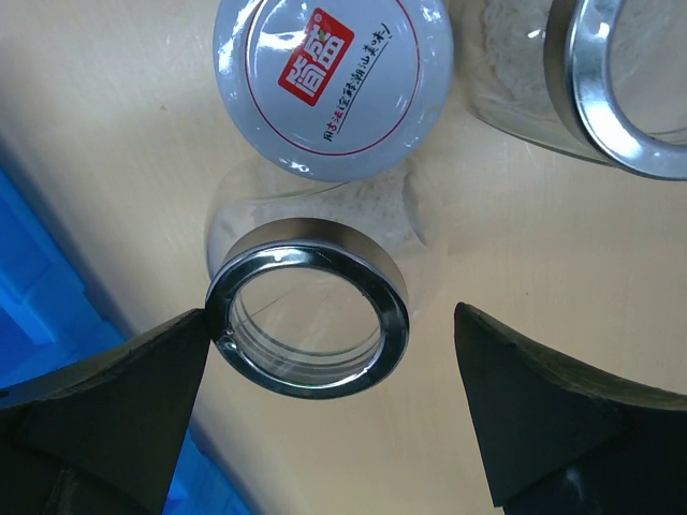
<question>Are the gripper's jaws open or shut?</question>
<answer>Open</answer>
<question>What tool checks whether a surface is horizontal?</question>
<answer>A spirit level</answer>
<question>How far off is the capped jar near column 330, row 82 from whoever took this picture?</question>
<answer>0.109 metres</answer>
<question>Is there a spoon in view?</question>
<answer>No, there is no spoon in view.</answer>
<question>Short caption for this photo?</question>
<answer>Gripper above jars beside a blue bin</answer>
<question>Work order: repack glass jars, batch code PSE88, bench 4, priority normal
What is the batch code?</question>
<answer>PSE88</answer>
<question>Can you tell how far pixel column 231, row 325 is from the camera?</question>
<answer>0.144 metres</answer>
